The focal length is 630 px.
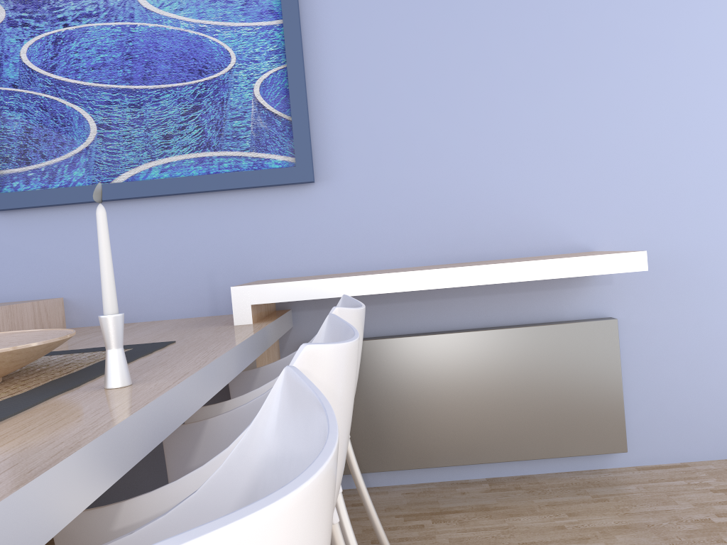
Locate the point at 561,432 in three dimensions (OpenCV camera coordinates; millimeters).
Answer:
(740, 597, 2348)

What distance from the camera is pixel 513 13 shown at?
7.82 ft

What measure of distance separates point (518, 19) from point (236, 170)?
1.21 metres

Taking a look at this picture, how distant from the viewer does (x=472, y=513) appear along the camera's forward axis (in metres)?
2.13

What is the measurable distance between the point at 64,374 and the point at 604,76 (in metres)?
2.11

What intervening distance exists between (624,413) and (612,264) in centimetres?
71

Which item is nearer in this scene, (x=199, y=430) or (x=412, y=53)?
(x=199, y=430)

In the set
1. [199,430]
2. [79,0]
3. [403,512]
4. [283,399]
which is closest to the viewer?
[283,399]

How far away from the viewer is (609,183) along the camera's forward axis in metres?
2.40

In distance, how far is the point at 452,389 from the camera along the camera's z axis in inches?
92.6

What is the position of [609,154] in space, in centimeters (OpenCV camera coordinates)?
(93, -45, 239)

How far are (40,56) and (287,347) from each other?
143 cm

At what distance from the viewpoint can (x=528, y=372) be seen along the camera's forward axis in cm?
234

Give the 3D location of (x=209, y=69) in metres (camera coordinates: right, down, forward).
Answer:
(-0.57, -0.75, 2.34)

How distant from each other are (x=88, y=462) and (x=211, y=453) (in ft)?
1.99

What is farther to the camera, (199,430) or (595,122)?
(595,122)

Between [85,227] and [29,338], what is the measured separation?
1166 millimetres

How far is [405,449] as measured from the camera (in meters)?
2.36

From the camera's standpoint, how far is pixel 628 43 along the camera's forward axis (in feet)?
7.80

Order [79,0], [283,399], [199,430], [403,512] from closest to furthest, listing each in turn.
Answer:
[283,399], [199,430], [403,512], [79,0]

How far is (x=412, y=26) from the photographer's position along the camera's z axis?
7.85 ft

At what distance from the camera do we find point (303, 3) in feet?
7.87

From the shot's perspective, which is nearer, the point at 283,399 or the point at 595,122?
the point at 283,399
